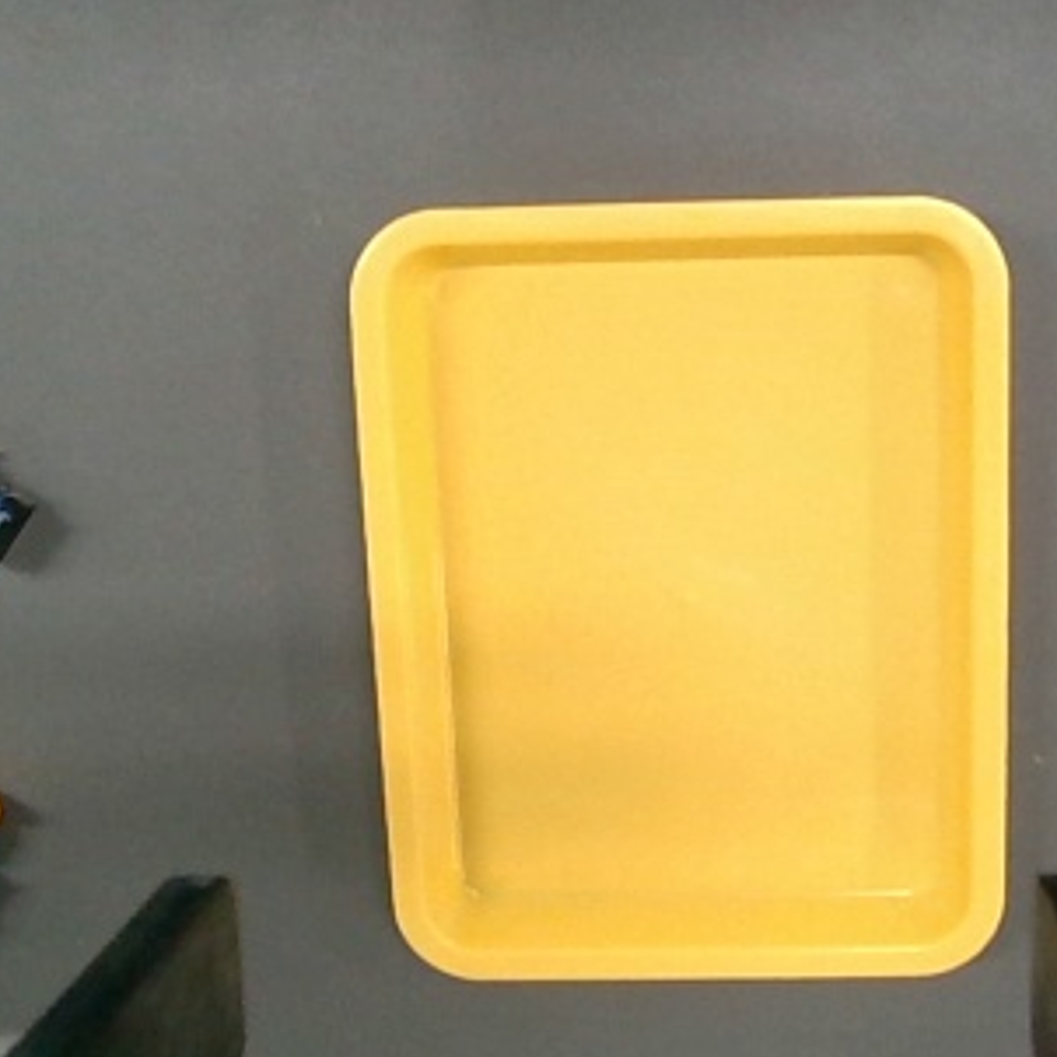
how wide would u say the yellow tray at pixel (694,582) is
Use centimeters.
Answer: About 26.6 cm.
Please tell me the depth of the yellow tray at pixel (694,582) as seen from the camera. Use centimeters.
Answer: About 59.1 cm.
